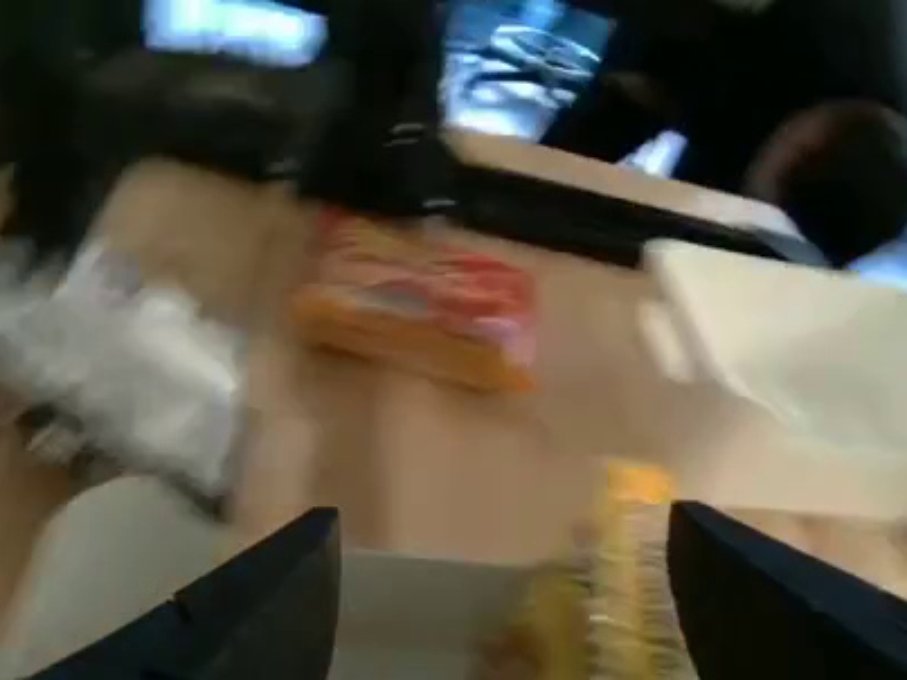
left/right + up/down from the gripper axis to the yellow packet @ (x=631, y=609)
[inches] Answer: It's 1.6 inches to the right and 2.5 inches down.
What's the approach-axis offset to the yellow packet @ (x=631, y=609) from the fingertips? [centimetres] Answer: That'd be 6.8 centimetres.
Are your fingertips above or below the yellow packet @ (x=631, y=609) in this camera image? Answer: The fingertips appear above the yellow packet @ (x=631, y=609) in the camera image.
